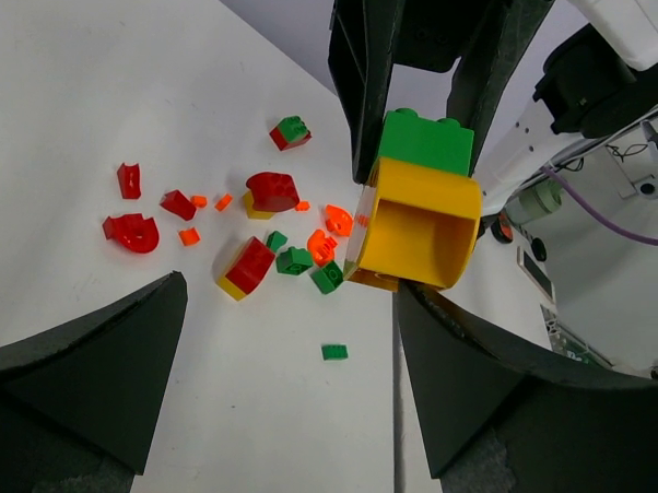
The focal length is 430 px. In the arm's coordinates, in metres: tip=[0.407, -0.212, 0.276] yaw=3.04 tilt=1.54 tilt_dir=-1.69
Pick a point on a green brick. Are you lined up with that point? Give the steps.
Green brick: pixel (431, 143)
Spot straight below the gripper: (289, 284)
Error right in the picture ≈ 0.019 m
Error up in the picture ≈ 0.037 m
Picture right, in the arm's axes = (cos(yaw), sin(yaw)) = (cos(3.04), sin(3.04)) = (-0.995, 0.101)
Picture up, in the arm's axes = (-sin(yaw), cos(yaw)) = (-0.101, -0.995)
Move = error right * picture right + error up * picture up = 0.019 * (-0.995, 0.101) + 0.037 * (-0.101, -0.995) = (-0.023, -0.035) m
Target = tip + move = (0.407, -0.212) + (-0.023, -0.035) = (0.384, -0.247) m
Distance to move = sqrt((-0.023)^2 + (-0.035)^2) = 0.042 m
Lined up (within 0.02 m)? 0.042 >= 0.02, so no
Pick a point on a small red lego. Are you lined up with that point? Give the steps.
Small red lego: pixel (175, 202)
Spot straight below the gripper: (289, 284)
Error right in the picture ≈ 0.015 m (measured in the arm's xy plane; from this camera angle, the point appears left of the landing spot)
Error up in the picture ≈ 0.215 m
Picture right, in the arm's axes = (cos(yaw), sin(yaw)) = (cos(3.04), sin(3.04)) = (-0.995, 0.101)
Picture up, in the arm's axes = (-sin(yaw), cos(yaw)) = (-0.101, -0.995)
Move = error right * picture right + error up * picture up = 0.015 * (-0.995, 0.101) + 0.215 * (-0.101, -0.995) = (-0.037, -0.212) m
Target = tip + move = (0.407, -0.212) + (-0.037, -0.212) = (0.370, -0.424) m
Distance to move = sqrt((-0.037)^2 + (-0.212)^2) = 0.215 m
Lined up (within 0.02 m)? 0.215 >= 0.02, so no
